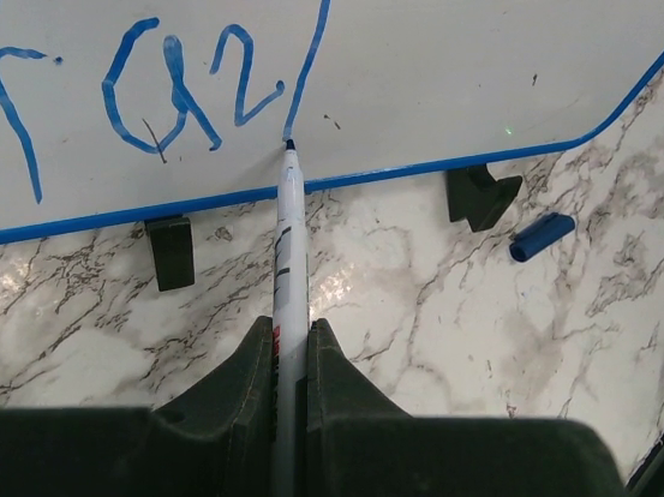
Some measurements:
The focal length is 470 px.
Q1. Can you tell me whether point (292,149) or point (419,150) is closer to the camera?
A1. point (292,149)

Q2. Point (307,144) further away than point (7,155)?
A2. Yes.

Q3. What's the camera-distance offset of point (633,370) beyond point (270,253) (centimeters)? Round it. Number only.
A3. 11

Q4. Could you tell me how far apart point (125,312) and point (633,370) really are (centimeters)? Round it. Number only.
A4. 31

